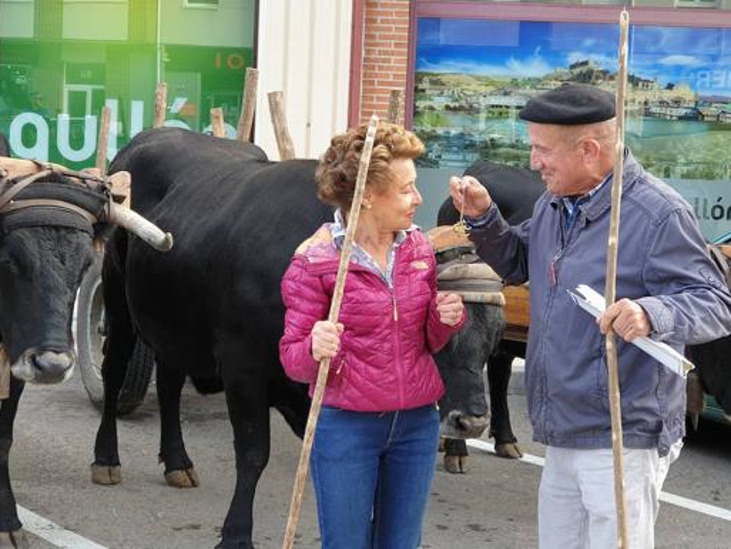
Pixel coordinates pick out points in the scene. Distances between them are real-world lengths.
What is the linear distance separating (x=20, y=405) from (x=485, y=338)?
16.2 ft

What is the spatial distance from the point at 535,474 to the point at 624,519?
170 inches

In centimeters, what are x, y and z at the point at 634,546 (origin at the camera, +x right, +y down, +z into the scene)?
(75, 76, 389)

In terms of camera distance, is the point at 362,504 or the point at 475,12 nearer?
the point at 362,504

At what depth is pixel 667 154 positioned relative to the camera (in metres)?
14.0

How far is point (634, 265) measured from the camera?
12.6 feet

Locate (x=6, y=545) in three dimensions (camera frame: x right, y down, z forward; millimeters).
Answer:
(-1557, 1174, 5965)

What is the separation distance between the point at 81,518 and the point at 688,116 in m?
9.13

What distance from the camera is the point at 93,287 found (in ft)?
29.9

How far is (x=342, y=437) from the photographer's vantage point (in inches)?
167

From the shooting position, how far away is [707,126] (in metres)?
14.0

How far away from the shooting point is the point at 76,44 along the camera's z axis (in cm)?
1362

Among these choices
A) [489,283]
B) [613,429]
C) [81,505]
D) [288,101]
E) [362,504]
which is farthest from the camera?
[288,101]

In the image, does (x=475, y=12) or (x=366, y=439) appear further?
(x=475, y=12)

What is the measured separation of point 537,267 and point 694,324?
580 millimetres

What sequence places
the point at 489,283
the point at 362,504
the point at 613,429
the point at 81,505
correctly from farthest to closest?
the point at 81,505 → the point at 489,283 → the point at 362,504 → the point at 613,429

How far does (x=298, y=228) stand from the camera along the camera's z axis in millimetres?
5866

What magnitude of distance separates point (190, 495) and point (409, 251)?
10.3ft

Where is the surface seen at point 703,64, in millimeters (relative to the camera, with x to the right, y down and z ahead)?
(3379, -2096, 13909)

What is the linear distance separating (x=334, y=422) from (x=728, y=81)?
1061 centimetres

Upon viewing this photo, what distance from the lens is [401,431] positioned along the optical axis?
4.30 meters

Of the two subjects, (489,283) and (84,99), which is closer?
(489,283)

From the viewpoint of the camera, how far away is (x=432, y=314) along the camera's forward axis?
14.2 ft
